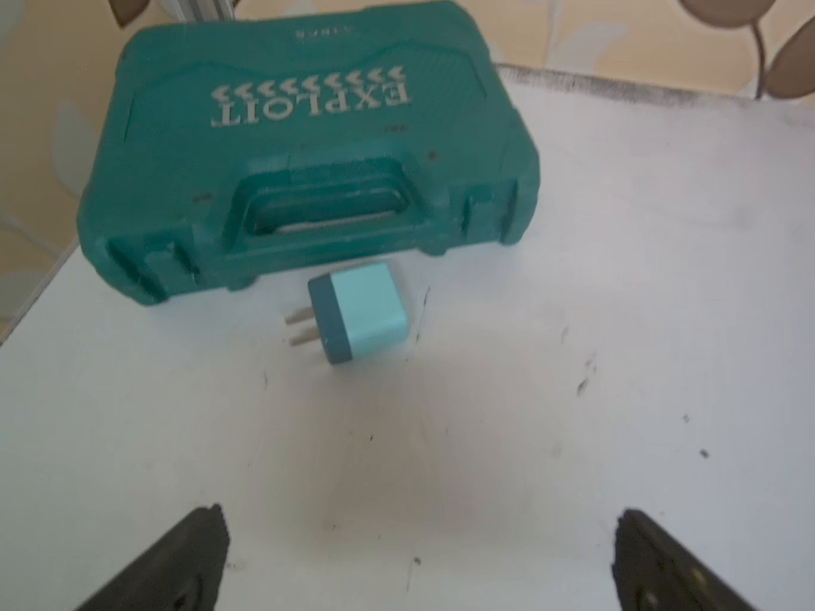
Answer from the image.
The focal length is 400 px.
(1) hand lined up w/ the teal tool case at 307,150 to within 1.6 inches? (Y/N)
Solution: N.
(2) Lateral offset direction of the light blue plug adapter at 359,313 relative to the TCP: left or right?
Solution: Left.
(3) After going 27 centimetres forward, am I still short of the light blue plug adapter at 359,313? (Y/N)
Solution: N.
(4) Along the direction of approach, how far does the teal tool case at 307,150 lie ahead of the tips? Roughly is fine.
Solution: ~17 centimetres.
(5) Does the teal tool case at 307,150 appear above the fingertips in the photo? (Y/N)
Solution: Y.
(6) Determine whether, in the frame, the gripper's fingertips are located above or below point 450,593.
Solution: Above.
